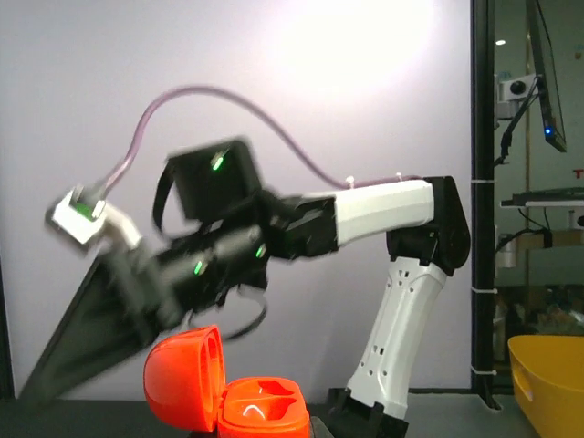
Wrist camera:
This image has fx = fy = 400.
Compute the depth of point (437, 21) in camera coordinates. The camera is 751 mm from point (437, 21).
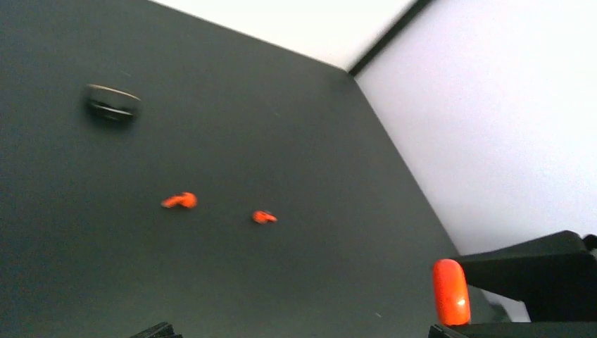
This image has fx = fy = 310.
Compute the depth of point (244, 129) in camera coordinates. The camera is 479 mm from point (244, 129).
